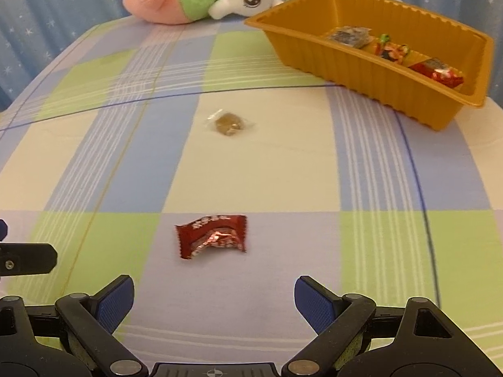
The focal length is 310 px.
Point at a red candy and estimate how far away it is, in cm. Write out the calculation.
Position in the image: (218, 230)
Opposite edges: (179, 240), (246, 231)
Size in pixels = sqrt((246 - 179)^2 + (240 - 231)^2) = 68 px
Real size ≈ 5.1 cm
Depth = focal length * real size / size in pixels = 310 * 5.1 / 68 = 23.2 cm
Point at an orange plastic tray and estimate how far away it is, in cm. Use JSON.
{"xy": [310, 21], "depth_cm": 36.1}
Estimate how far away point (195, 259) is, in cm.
22.7
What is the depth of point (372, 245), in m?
0.20
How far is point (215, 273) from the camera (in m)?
0.22
